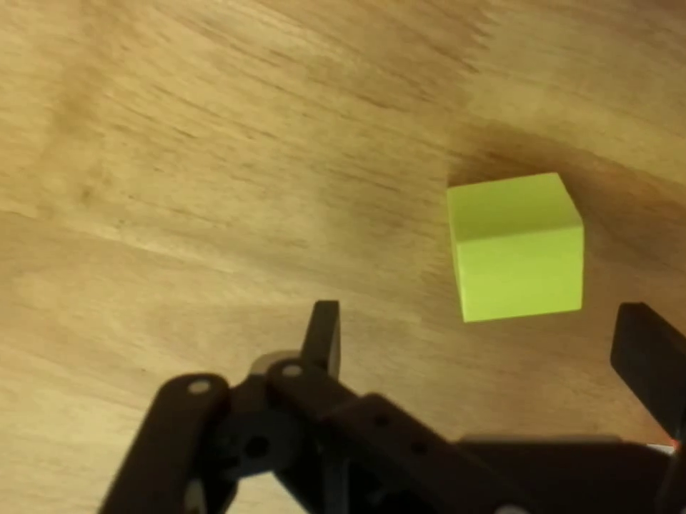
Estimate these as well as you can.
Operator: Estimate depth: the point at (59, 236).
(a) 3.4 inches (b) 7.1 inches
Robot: b
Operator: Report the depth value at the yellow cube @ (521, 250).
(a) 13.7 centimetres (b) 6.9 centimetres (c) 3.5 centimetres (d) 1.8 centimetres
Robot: a
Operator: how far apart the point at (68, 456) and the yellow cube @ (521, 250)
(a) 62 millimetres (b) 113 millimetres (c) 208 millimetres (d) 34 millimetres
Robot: c
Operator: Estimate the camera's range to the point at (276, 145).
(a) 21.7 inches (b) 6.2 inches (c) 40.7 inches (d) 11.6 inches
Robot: b
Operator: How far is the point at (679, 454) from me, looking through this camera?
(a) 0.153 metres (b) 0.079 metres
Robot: b
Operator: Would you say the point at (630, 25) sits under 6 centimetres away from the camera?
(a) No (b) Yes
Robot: a
